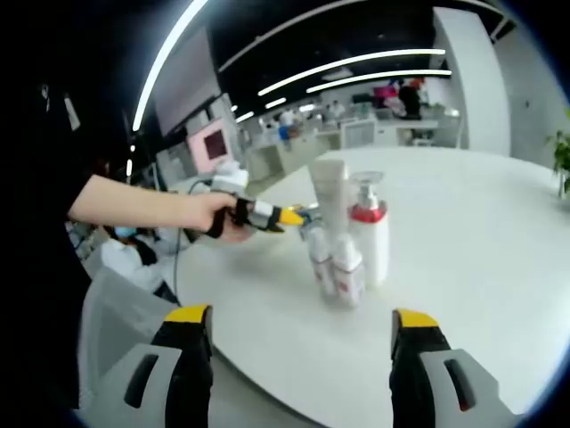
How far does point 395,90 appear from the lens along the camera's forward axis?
3.09 m

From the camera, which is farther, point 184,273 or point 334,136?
point 334,136

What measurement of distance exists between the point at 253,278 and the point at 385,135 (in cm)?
229.7

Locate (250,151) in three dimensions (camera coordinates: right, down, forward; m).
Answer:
(-0.890, -1.404, 3.444)

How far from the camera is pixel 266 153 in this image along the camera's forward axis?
3.37 m

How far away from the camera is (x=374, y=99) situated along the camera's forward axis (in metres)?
3.46

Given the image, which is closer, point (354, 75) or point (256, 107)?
point (354, 75)

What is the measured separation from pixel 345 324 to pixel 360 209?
0.491 feet

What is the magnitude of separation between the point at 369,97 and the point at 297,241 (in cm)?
458.5

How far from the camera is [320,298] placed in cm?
27.0

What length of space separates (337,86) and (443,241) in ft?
15.51

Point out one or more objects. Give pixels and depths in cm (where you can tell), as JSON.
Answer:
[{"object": "big white table", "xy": [499, 250]}, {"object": "white pump bottle", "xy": [369, 234], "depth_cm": 20.4}, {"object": "tall white tube", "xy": [329, 193], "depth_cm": 22.3}]

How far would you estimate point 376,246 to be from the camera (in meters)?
0.21

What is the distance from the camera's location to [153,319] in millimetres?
242

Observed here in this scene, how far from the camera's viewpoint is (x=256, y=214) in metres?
0.34

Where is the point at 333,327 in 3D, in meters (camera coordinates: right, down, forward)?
(0.049, 0.139, 0.220)

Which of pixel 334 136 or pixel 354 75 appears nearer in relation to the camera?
pixel 334 136

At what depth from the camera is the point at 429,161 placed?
0.62 metres
